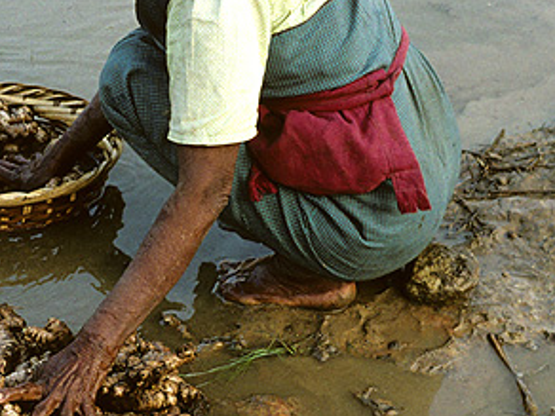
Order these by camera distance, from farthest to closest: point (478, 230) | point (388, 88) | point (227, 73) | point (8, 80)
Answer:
1. point (8, 80)
2. point (478, 230)
3. point (388, 88)
4. point (227, 73)

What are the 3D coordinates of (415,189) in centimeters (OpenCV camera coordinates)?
(36, -5, 315)

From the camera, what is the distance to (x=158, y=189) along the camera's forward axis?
409cm

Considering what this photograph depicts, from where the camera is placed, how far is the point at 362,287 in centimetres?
362

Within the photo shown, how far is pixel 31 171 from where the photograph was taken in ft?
12.3

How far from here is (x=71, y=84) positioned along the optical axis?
4.62 metres

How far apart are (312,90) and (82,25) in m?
2.27

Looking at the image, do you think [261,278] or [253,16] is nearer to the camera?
[253,16]

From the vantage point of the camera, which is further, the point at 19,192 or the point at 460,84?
the point at 460,84

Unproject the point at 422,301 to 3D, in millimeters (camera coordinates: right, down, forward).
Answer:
(429, 277, 3539)

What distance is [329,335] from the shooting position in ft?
11.2

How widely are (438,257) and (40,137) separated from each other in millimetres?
1462

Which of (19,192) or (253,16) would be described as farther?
(19,192)

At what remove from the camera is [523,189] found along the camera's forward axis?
3988mm

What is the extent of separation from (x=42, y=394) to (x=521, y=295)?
157cm

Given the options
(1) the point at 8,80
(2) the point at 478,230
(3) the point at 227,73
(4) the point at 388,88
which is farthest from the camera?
(1) the point at 8,80

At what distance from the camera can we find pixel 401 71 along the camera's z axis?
321 centimetres

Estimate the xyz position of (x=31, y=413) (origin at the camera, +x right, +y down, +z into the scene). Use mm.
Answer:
(-584, 489, 2691)

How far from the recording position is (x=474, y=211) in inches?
153

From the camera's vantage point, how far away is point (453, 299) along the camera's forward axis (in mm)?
3548

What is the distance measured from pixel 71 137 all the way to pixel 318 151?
96cm

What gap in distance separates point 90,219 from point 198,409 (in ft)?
3.38

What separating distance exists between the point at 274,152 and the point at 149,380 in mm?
686
